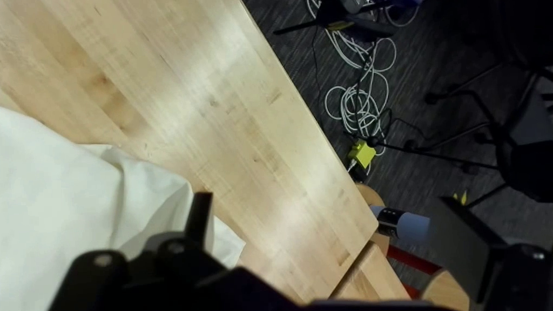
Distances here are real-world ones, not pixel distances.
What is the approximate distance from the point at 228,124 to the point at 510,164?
164.5cm

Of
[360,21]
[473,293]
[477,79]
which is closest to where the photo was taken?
[473,293]

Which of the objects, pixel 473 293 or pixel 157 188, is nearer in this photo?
pixel 473 293

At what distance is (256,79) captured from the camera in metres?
0.483

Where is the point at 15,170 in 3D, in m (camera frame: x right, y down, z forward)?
(-0.216, 0.012, 0.316)

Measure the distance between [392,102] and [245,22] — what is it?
5.376 feet

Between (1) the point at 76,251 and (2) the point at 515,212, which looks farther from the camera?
(2) the point at 515,212

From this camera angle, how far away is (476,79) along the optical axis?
7.945 feet

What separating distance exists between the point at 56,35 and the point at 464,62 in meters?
2.381

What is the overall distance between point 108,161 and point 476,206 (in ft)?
8.609

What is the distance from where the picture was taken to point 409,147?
2.110m

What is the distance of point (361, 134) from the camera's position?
1.866 meters

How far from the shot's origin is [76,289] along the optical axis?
9.0 centimetres

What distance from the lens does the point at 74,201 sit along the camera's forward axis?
345mm

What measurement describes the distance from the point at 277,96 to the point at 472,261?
38.9cm

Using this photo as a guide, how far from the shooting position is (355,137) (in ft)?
6.049

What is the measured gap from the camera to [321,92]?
1.685 meters

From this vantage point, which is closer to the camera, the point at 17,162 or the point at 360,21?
the point at 17,162

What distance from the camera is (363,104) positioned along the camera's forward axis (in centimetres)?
186.0

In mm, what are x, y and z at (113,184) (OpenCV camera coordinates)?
(-153, 27, 362)

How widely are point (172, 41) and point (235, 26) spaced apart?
0.082 m

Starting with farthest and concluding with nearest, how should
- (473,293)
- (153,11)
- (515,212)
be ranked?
1. (515,212)
2. (153,11)
3. (473,293)

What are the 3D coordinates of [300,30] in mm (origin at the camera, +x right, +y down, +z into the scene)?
(92, -492, 1587)
